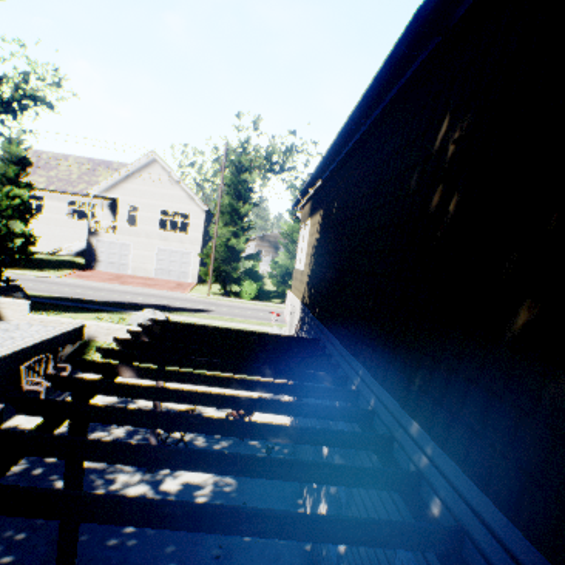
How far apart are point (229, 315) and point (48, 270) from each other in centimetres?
2035

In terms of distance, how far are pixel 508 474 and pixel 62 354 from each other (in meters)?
17.2

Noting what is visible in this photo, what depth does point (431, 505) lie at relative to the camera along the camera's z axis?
11.4 ft

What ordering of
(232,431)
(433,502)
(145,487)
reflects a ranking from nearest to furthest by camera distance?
(433,502) → (232,431) → (145,487)

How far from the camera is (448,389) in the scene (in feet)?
11.5

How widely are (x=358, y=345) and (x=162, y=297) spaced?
30.0m

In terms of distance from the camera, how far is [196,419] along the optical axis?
4411 millimetres

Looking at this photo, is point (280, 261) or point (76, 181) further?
point (76, 181)

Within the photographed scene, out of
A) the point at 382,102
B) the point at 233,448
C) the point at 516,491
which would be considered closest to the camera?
the point at 516,491

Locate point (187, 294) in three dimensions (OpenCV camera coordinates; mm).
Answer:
(-7392, 1013, 38973)

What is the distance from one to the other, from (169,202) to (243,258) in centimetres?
1067

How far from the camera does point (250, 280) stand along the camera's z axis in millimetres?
40503

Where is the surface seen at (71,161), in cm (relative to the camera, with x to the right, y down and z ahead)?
(-2232, -1270, 5420)

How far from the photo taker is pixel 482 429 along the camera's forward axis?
2.91m

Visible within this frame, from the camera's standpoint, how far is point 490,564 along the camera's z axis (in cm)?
260

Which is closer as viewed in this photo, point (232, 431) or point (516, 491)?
point (516, 491)

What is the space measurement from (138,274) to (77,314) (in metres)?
23.5

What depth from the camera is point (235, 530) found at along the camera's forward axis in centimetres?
285

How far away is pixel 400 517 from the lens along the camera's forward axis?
4056mm

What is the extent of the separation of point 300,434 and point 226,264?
37.6 m

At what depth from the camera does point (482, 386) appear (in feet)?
9.84

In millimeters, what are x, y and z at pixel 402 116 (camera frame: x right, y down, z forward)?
(1430, -1954, 5979)

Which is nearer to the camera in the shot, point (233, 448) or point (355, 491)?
point (355, 491)
